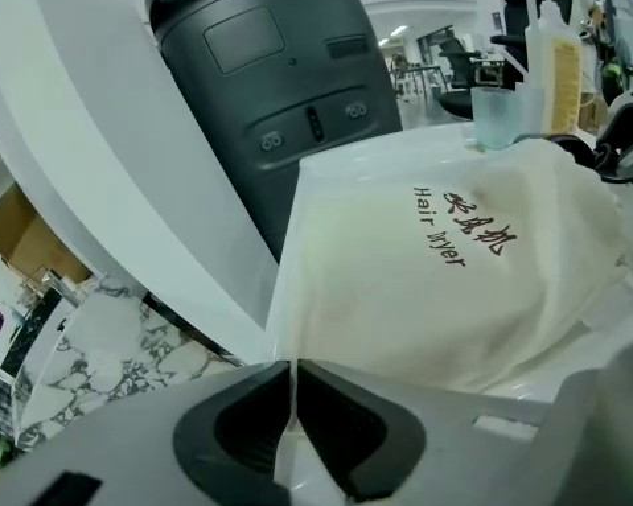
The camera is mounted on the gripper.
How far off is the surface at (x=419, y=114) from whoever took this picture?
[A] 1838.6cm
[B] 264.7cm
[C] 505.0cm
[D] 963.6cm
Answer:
B
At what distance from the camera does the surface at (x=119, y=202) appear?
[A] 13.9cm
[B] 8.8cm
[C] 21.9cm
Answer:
C
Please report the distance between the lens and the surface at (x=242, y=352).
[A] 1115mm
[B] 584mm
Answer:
B
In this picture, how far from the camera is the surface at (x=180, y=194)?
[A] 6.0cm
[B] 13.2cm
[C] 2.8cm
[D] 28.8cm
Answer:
D
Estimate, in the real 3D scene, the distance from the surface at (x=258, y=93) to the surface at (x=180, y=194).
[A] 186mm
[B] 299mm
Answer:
B
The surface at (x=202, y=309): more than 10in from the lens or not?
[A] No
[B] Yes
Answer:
B
